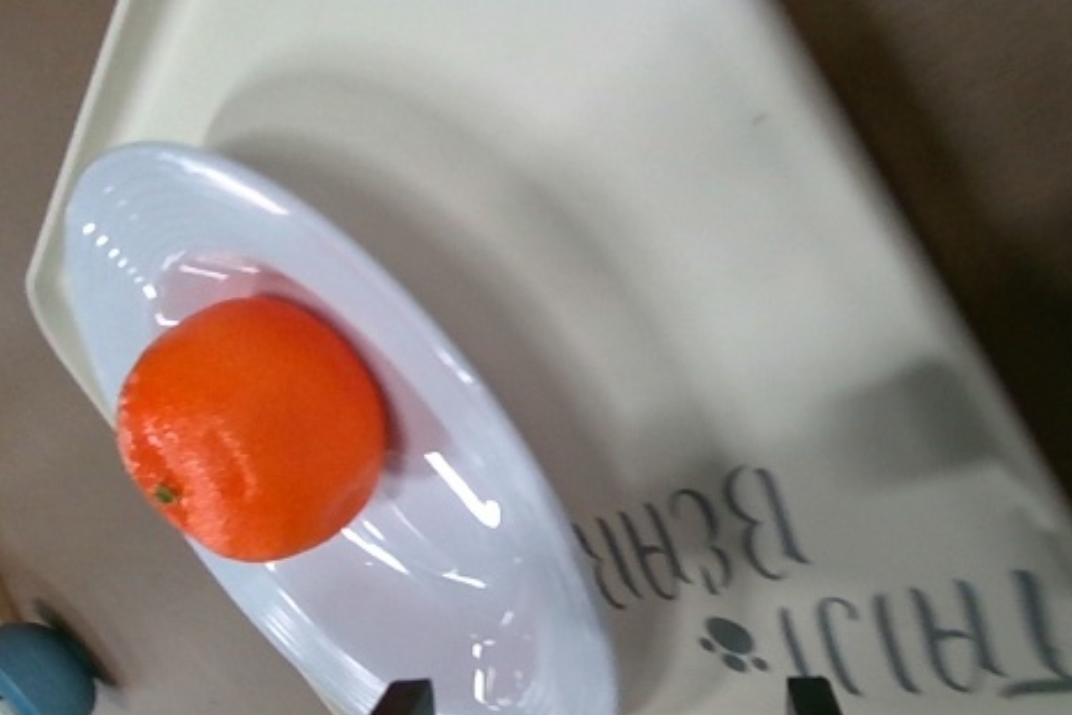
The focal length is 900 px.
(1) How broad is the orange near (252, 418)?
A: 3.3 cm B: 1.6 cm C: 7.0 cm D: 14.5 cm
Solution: C
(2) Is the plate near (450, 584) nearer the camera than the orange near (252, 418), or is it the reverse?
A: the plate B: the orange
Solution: B
